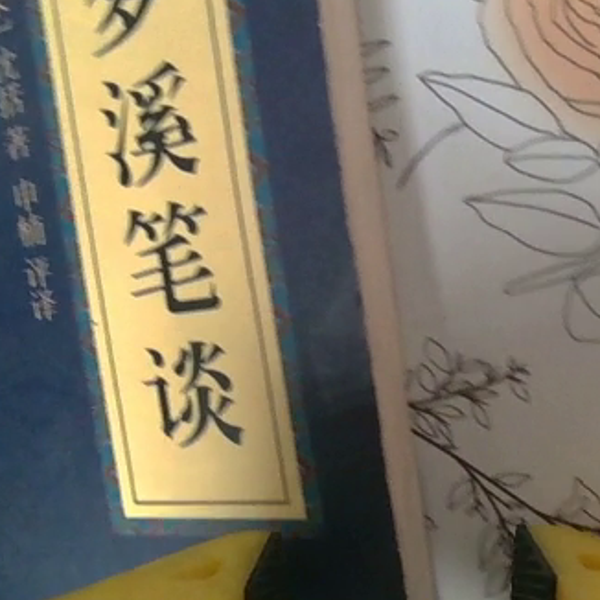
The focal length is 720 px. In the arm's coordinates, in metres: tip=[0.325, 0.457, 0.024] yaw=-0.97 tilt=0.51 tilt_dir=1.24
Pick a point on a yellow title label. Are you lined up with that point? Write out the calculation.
Yellow title label: pixel (172, 216)
Where the gripper would land: (399, 562)
Offset right in the picture: about -0.030 m
Offset up in the picture: about 0.046 m
Picture right, in the arm's axes = (cos(yaw), sin(yaw)) = (cos(-0.97), sin(-0.97)) = (0.565, -0.825)
Picture up, in the arm's axes = (-sin(yaw), cos(yaw)) = (0.825, 0.565)
Move = offset right * picture right + offset up * picture up = -0.030 * (0.565, -0.825) + 0.046 * (0.825, 0.565) = (0.021, 0.051) m
New position = tip + move = (0.325, 0.457) + (0.021, 0.051) = (0.346, 0.508) m
Length of the move = sqrt(0.021^2 + 0.051^2) = 0.055 m
Lined up (within 0.02 m)? 0.055 >= 0.02, so no
